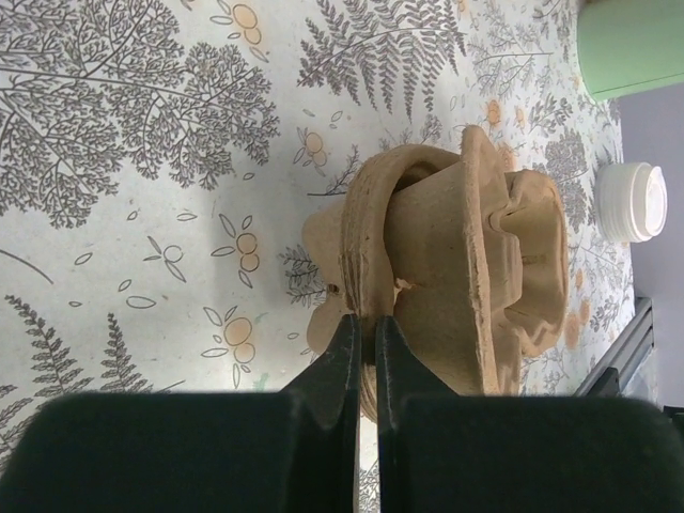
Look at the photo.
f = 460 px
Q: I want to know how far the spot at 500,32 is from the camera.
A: Depth: 35.1 cm.
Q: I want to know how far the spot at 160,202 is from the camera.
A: Depth: 17.4 cm.
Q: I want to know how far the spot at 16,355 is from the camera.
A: Depth: 14.5 cm.
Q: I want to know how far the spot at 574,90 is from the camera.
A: Depth: 45.6 cm.
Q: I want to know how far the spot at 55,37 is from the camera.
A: Depth: 15.3 cm.
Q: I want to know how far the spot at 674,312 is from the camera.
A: Depth: 64.9 cm.
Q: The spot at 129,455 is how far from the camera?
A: The spot at 129,455 sits about 3.2 cm away.
